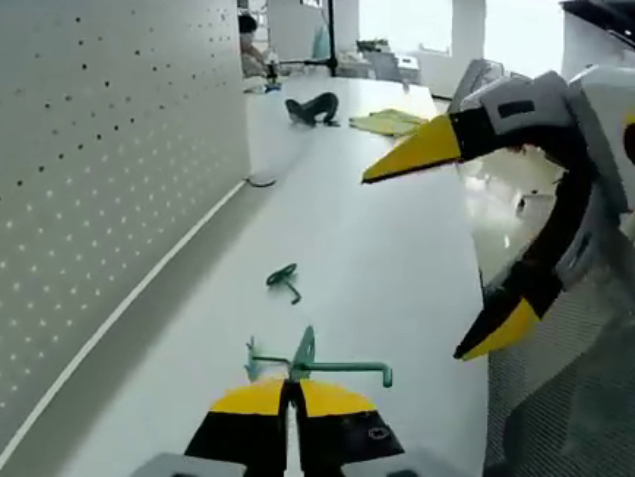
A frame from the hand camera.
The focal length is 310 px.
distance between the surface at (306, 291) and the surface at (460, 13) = 583.8 centimetres
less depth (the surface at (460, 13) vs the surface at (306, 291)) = the surface at (306, 291)
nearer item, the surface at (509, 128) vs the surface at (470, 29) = the surface at (509, 128)
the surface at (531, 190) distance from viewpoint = 234.9 centimetres
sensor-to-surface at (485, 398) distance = 24.8 centimetres
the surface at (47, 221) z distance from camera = 20.5 centimetres
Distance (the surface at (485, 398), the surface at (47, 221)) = 45.7 centimetres
